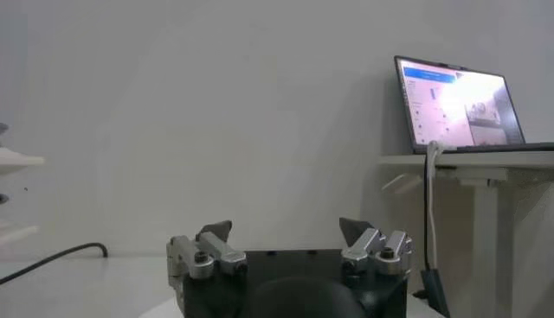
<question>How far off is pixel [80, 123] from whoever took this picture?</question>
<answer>0.551 meters</answer>
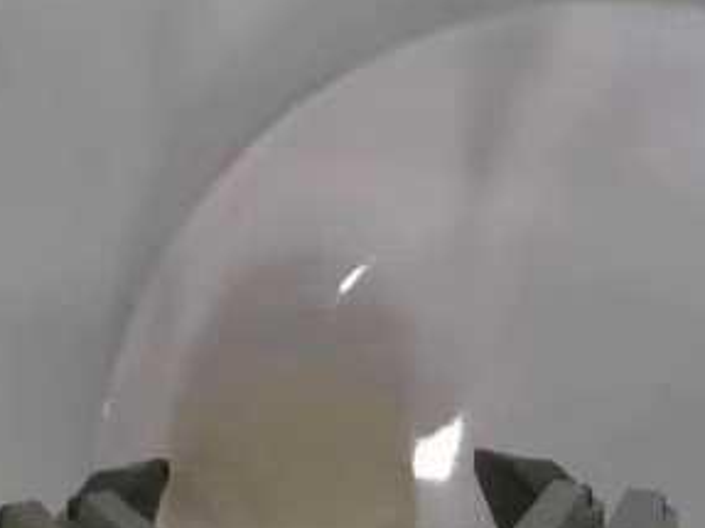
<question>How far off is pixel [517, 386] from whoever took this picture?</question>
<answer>0.270 meters</answer>
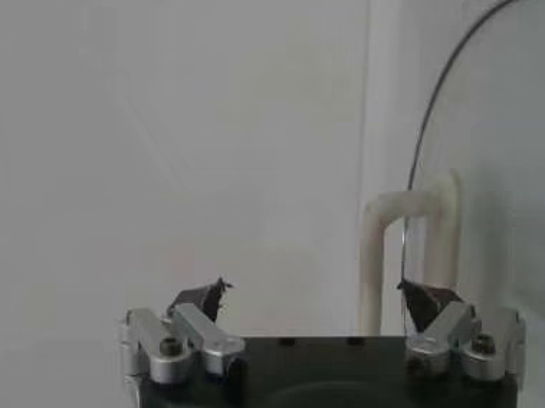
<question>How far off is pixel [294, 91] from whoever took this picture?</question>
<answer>0.563 meters</answer>
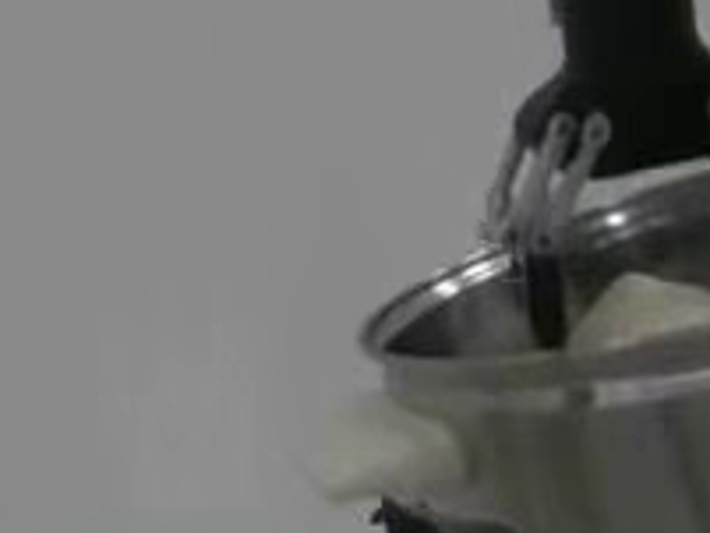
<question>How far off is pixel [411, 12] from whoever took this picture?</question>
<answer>0.752 meters</answer>
